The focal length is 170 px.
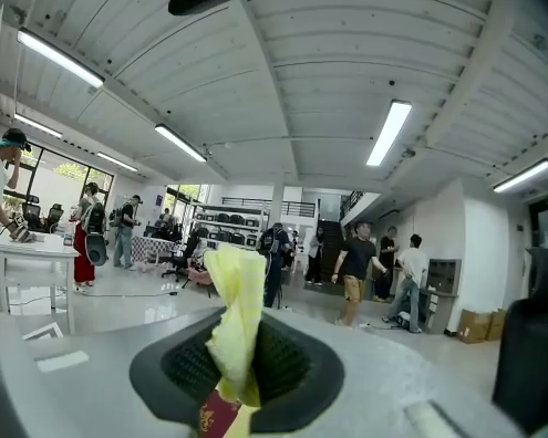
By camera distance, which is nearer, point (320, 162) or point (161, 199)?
point (320, 162)

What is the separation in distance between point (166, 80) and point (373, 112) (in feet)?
8.397

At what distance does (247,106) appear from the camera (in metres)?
1.987

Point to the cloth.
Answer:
(235, 301)

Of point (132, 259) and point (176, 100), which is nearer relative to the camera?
point (176, 100)

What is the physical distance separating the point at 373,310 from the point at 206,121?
15.181 ft

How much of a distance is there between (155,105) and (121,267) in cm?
323.1

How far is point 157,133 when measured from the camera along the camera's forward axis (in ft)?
7.916

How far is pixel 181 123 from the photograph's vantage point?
7.485 ft

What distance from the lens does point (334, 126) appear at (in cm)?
219.4

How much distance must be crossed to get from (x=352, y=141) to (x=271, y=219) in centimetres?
221.1

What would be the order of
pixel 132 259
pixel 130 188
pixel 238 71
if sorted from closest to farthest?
1. pixel 238 71
2. pixel 132 259
3. pixel 130 188

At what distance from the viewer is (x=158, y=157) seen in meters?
3.321

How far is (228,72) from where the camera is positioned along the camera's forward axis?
4.775 feet

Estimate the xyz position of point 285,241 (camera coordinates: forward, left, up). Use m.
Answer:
(2.469, -0.167, -0.334)

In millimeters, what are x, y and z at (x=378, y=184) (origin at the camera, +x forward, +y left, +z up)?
(3486, -2311, 768)

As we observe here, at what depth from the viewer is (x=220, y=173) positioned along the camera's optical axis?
12.809 ft

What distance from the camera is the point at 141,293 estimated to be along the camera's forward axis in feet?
6.033
